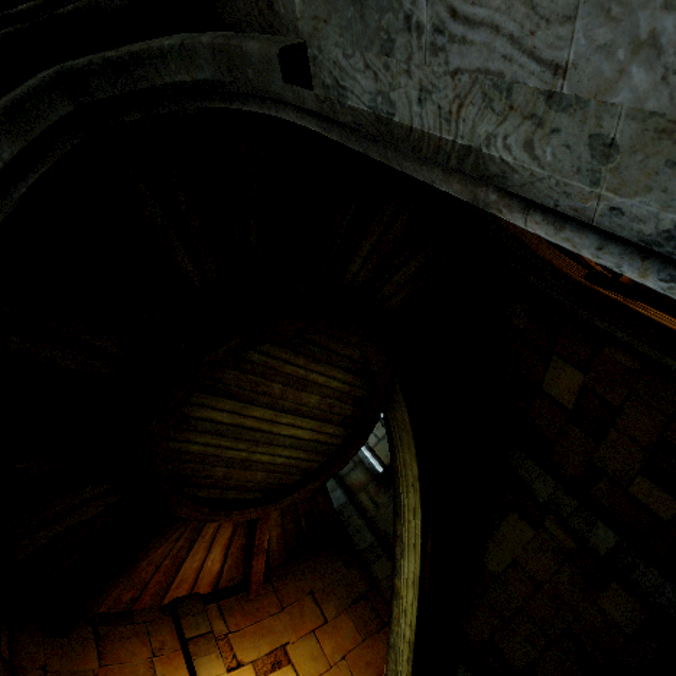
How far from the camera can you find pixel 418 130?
1355mm

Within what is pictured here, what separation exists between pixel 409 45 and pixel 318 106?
632 millimetres

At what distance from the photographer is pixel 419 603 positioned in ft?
21.0

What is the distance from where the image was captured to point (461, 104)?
3.84 ft

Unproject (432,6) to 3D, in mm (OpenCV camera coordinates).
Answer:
(227, -782, 1127)

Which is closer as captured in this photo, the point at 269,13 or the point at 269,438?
the point at 269,13

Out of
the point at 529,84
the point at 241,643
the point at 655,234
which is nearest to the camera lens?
the point at 655,234

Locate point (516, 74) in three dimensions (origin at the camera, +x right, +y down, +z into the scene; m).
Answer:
(0.38, -0.56, 1.00)

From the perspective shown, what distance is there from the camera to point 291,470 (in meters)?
7.44

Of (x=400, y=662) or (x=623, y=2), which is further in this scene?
(x=400, y=662)

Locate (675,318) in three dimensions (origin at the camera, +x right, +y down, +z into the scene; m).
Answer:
(3.93, -0.21, 5.26)

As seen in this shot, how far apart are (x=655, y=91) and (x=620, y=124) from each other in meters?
0.08

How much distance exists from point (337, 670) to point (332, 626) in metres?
0.73

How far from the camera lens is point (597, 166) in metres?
0.92

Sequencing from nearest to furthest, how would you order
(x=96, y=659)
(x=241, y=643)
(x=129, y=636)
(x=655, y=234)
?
(x=655, y=234), (x=96, y=659), (x=129, y=636), (x=241, y=643)

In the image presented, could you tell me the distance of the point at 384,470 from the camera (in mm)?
10119

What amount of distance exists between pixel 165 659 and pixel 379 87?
8.78 meters

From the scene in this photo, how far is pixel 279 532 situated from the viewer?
8725 mm

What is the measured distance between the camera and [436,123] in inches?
50.2

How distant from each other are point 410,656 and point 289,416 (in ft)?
11.7

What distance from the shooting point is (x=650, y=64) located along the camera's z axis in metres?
0.77

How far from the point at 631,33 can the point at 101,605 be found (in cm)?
904
